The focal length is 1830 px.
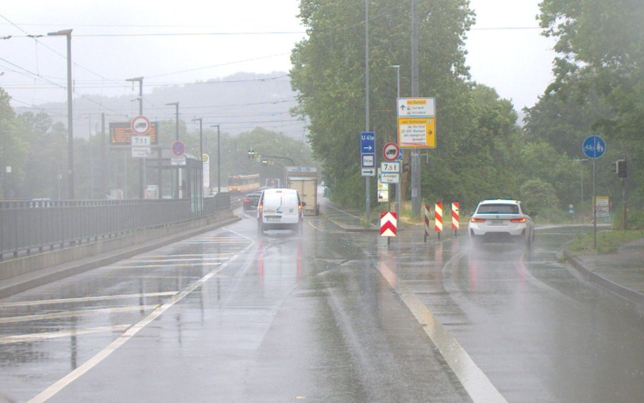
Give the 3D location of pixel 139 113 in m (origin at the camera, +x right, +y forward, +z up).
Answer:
(-5.58, 55.90, 2.66)

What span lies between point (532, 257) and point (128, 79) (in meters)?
13.4

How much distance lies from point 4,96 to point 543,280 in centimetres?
4295

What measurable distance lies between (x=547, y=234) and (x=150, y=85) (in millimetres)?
12857

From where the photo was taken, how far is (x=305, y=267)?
231 feet

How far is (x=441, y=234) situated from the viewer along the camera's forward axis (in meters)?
60.7

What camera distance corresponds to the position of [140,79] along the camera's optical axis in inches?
2197

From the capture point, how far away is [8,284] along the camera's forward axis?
26778mm

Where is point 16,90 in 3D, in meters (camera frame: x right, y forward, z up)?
(-1.80, 10.81, 0.65)

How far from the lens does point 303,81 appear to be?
56.9m

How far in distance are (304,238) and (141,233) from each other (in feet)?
75.3

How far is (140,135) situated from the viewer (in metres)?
55.9

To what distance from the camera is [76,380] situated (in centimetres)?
1478

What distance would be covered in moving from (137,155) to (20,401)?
43.2 metres

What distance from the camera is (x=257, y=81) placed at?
5683cm

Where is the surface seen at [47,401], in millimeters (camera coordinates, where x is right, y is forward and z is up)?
(-1961, 13037, -1415)

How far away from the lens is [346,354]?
56.7 meters
